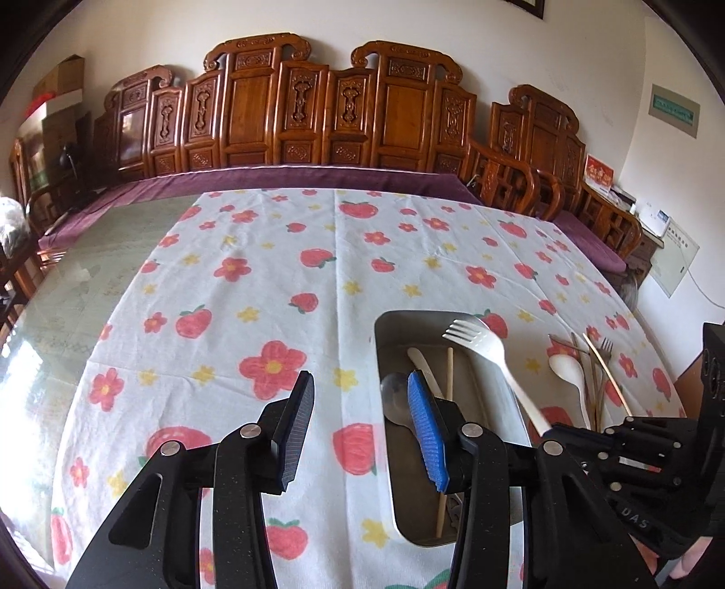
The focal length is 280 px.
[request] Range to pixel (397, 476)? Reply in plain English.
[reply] 8.0 in or so.
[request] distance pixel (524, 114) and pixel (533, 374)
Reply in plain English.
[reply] Close to 57.2 in.
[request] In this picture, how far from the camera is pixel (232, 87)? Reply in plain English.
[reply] About 34.2 in.
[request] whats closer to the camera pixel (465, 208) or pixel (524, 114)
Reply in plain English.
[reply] That would be pixel (465, 208).
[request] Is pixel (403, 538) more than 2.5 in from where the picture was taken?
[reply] Yes
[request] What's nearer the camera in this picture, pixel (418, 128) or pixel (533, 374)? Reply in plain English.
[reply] Closer: pixel (533, 374)
